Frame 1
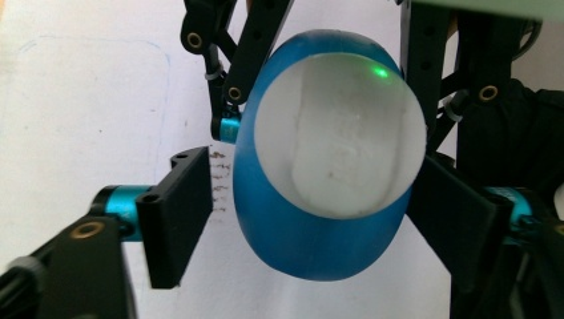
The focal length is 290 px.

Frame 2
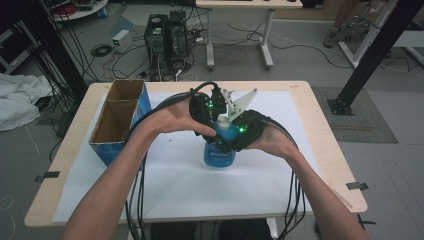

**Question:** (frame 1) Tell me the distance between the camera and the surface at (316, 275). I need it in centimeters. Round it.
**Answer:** 12 cm.

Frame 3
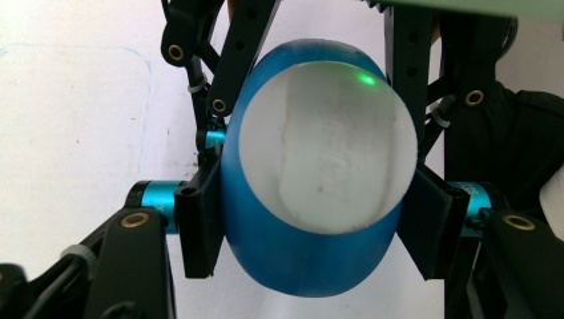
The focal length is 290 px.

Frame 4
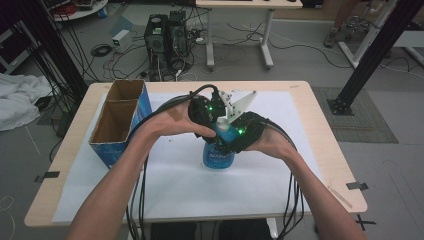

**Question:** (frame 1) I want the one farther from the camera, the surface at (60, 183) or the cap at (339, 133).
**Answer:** The surface at (60, 183).

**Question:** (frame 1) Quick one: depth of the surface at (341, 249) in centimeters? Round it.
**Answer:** 11 cm.

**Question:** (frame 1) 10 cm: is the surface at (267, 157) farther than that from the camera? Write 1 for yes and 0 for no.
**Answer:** 0

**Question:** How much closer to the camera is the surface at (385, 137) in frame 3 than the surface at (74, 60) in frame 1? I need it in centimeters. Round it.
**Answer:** 25 cm.

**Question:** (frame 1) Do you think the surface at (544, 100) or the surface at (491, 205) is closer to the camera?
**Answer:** The surface at (491, 205).

